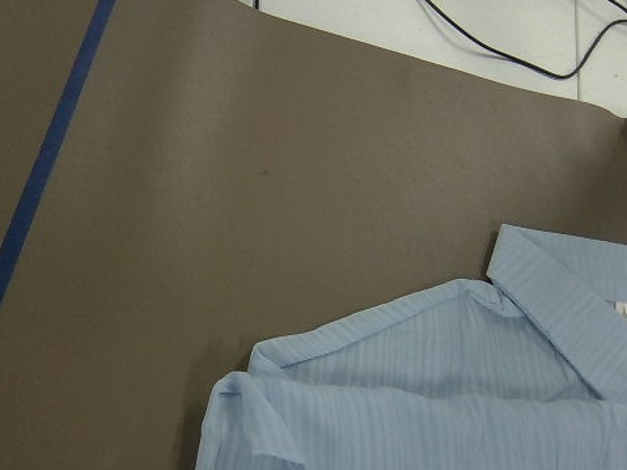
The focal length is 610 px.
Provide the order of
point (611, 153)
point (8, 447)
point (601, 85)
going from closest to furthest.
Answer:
1. point (8, 447)
2. point (611, 153)
3. point (601, 85)

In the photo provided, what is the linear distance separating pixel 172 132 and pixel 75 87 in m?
0.06

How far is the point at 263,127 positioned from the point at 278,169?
1.16 inches

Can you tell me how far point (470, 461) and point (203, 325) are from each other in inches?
6.16

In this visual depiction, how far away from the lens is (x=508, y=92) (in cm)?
43.2

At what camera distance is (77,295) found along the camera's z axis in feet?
0.99

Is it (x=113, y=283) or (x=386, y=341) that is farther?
(x=386, y=341)

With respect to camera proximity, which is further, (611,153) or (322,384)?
(611,153)

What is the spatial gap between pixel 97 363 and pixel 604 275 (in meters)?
0.30

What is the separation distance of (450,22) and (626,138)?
22.5 cm

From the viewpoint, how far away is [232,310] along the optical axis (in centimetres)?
32.2

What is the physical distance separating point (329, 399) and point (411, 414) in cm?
4.7

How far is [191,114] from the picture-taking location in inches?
14.21

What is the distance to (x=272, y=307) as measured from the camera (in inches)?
12.94

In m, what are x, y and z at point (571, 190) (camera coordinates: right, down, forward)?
(0.170, -0.029, 0.412)

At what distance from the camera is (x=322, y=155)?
0.37 metres

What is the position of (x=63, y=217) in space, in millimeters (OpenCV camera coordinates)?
(-133, -9, 317)

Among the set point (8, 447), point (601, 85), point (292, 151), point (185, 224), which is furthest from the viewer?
point (601, 85)

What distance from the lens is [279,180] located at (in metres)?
0.36

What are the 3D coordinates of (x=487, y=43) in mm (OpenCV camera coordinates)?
(167, -184, 598)

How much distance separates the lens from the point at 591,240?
398 millimetres

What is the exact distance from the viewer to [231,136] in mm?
362

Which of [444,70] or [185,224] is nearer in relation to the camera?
[185,224]
